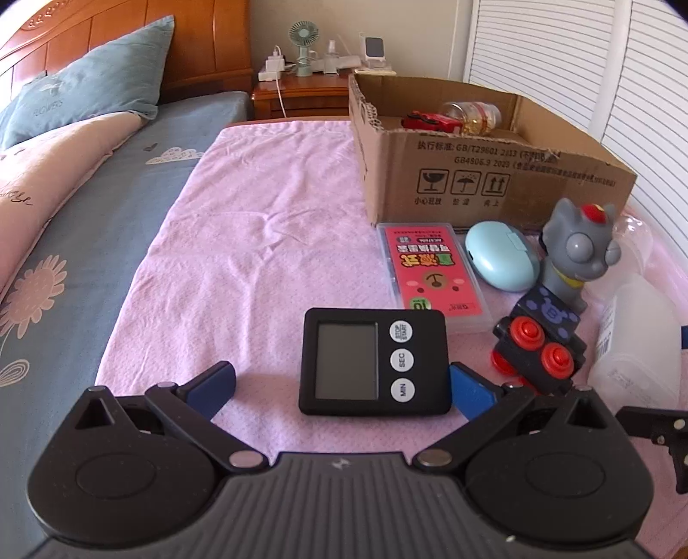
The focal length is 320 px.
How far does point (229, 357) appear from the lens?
0.517 feet

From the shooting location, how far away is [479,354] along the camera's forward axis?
15.9 centimetres

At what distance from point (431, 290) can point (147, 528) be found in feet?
0.555

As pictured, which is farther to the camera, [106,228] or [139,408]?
[106,228]

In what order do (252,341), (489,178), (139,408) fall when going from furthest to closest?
(489,178) > (252,341) > (139,408)

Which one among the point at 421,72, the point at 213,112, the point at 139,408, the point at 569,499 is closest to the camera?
the point at 569,499

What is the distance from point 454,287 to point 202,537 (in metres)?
0.172

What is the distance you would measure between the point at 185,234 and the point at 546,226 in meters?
0.249

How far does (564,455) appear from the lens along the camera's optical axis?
5.1cm

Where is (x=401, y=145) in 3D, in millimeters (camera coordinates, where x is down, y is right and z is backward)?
(-85, 36, -174)

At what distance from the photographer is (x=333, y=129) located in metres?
0.366

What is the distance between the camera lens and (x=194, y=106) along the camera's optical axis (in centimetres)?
75.4

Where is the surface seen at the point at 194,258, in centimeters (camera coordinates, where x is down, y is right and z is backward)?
(-2.1, -10.1, -20.6)

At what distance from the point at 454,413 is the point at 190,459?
0.395 ft

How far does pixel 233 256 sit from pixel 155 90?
86.3 cm

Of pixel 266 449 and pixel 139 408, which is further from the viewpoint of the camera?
pixel 266 449

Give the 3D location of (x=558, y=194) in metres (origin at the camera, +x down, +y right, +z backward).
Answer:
(-0.074, 0.170, -0.201)

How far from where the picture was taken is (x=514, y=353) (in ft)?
0.446

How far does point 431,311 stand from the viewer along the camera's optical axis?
15.1 centimetres

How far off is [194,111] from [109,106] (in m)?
0.258

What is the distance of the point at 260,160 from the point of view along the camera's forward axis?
307 millimetres

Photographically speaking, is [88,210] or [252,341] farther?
[88,210]

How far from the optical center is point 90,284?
0.976 feet
